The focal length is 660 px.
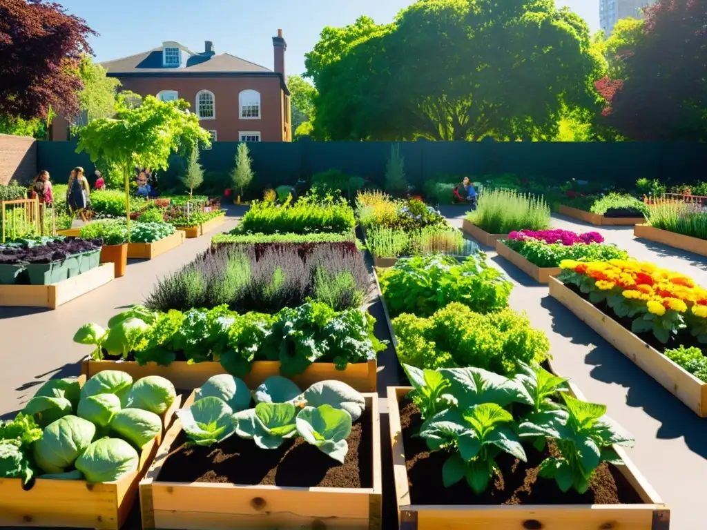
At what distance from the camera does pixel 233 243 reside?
29.2ft

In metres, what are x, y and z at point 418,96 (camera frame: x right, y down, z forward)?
(2.91, -7.53, 29.56)

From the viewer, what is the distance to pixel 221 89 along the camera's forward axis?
3672 centimetres

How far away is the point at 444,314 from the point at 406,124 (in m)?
28.4

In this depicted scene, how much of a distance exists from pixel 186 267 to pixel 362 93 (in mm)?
24134

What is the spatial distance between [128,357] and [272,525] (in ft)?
7.92

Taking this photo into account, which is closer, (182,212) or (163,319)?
(163,319)

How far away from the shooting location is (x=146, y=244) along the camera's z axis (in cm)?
1083

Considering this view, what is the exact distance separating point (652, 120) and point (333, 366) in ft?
84.8

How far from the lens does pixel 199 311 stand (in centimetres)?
502

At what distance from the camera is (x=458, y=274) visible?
6023mm

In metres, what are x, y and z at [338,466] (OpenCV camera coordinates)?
(-0.07, 0.95, 3.12)

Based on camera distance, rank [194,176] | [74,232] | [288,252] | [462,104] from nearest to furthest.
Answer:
1. [288,252]
2. [74,232]
3. [194,176]
4. [462,104]

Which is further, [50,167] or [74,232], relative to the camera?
[50,167]

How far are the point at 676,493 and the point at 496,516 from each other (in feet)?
4.04

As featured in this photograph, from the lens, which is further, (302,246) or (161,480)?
(302,246)

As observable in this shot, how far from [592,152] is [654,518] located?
83.1ft

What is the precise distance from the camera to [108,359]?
4.82 metres

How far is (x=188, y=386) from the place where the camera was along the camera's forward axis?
4.61 meters

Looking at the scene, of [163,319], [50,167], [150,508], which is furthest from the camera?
[50,167]

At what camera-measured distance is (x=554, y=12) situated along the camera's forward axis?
29188 mm

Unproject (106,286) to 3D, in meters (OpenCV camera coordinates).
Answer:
(-3.18, 0.27, 8.53)

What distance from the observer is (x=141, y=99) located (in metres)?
34.4
